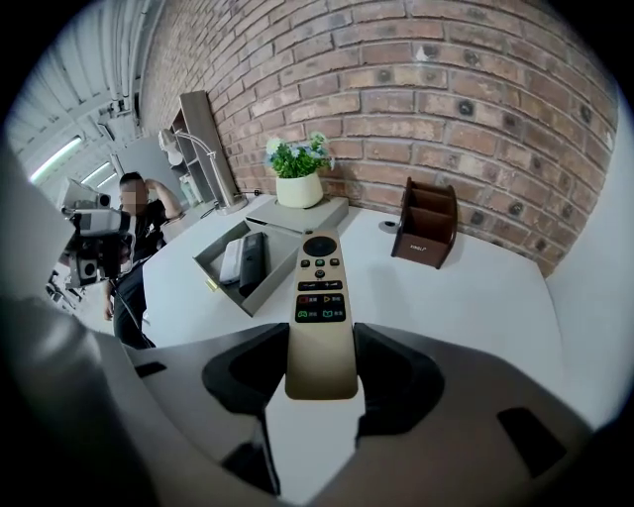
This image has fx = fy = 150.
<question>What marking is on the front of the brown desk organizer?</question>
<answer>Small light-colored lettering</answer>
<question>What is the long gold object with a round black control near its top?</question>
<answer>A remote control</answer>
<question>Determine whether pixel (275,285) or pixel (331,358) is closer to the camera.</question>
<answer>Pixel (331,358) is nearer.</answer>
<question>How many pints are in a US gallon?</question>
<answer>There are 8 pints in a US gallon.</answer>
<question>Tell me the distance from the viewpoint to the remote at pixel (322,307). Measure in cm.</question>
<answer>Roughly 10.0 centimetres from the viewpoint.</answer>
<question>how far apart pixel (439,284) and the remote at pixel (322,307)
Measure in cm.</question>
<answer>They're about 24.9 centimetres apart.</answer>
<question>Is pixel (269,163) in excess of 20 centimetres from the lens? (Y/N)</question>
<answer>Y</answer>
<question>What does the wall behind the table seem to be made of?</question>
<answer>The wall seems to be made of bricks.</answer>
